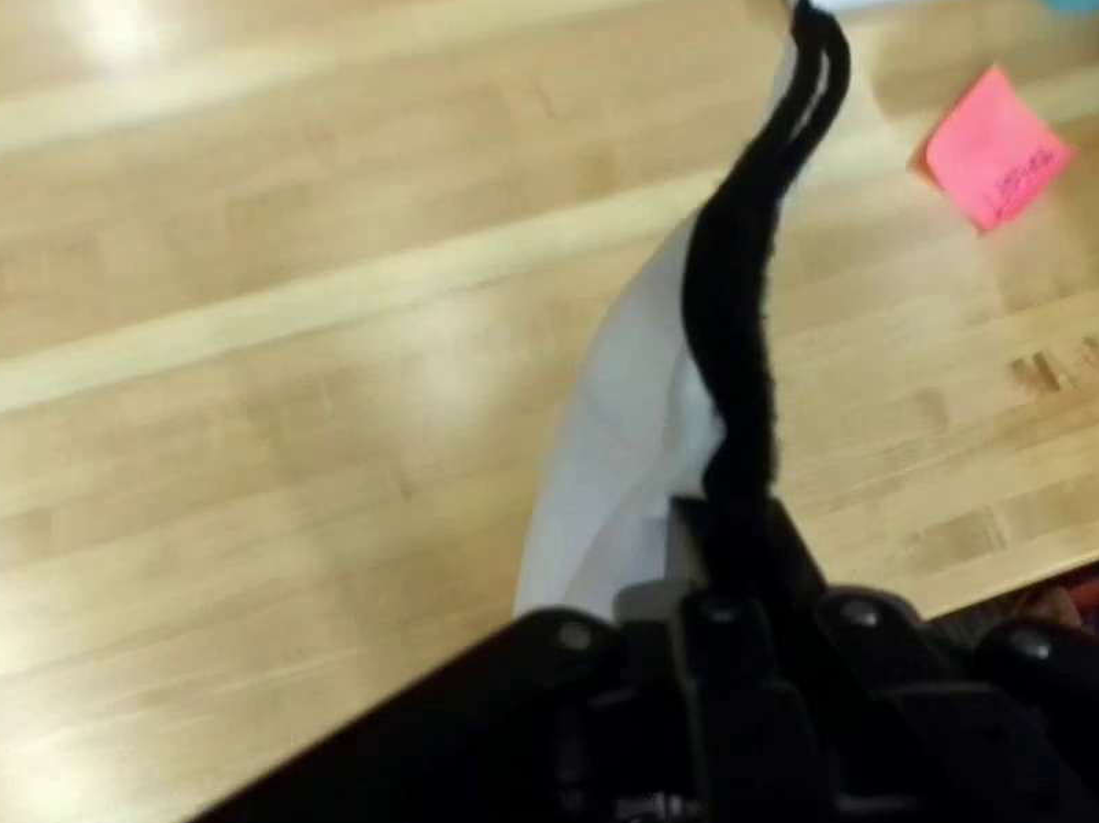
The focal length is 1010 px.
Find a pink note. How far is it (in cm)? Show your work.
Pixel: (996, 152)
Endpoints: (953, 111), (1036, 195)
Size in pixels = √((1036 - 953)² + (195 - 111)²) = 118 px
True size ≈ 7.3 cm
Depth = focal length · true size / size in pixels = 1010 · 7.3 / 118 = 62.5 cm
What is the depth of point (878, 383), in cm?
60.2
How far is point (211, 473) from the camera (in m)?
0.539
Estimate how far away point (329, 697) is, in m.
0.543
